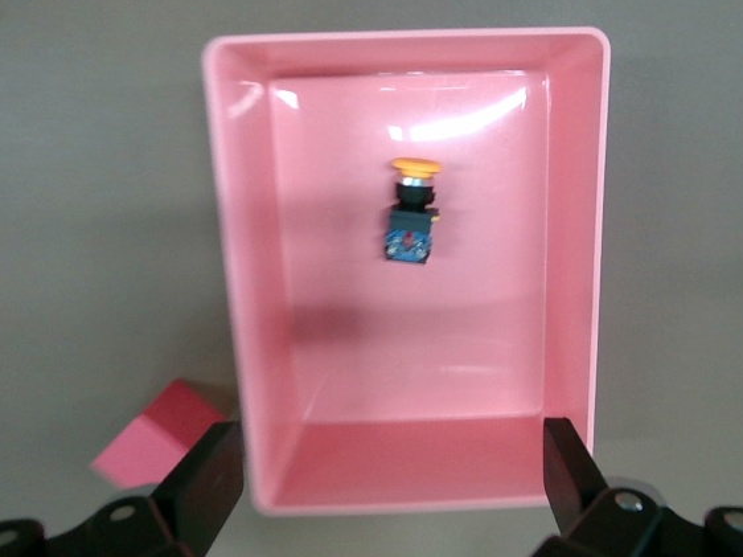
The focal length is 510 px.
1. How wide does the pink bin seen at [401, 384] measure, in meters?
0.239 m, roughly.
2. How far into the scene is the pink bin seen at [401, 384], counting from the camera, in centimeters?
Close to 44.8 cm.
